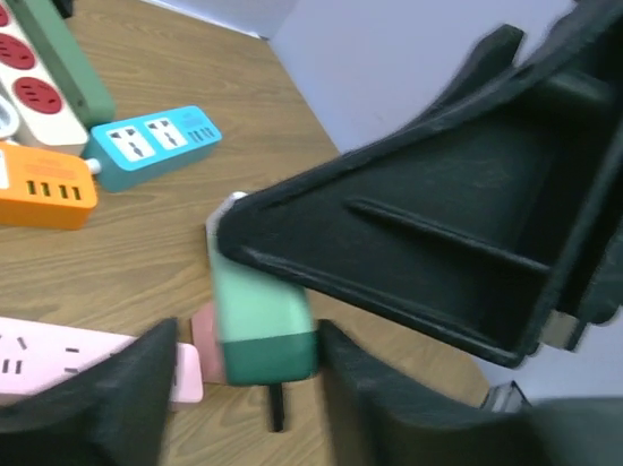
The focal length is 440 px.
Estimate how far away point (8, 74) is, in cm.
34.1
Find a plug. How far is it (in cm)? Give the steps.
Position in the image: (138, 149)
Edges: (141, 117), (163, 173)
Span in pixels = √((163 - 141)² + (173 - 117)²) = 60 px
Real span ≈ 5.6 cm
Depth = focal length · real span / span in pixels = 440 · 5.6 / 60 = 41.1 cm
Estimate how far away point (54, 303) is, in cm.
30.7
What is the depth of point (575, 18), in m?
0.100
